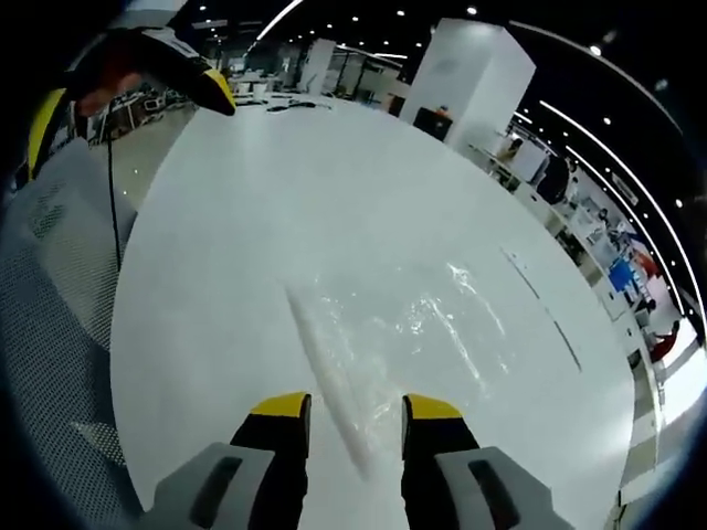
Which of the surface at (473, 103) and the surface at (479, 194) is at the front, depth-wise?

The surface at (479, 194)

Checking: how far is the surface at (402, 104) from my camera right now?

267.8 cm

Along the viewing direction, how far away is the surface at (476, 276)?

30.3 cm

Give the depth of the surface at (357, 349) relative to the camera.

18.5 cm

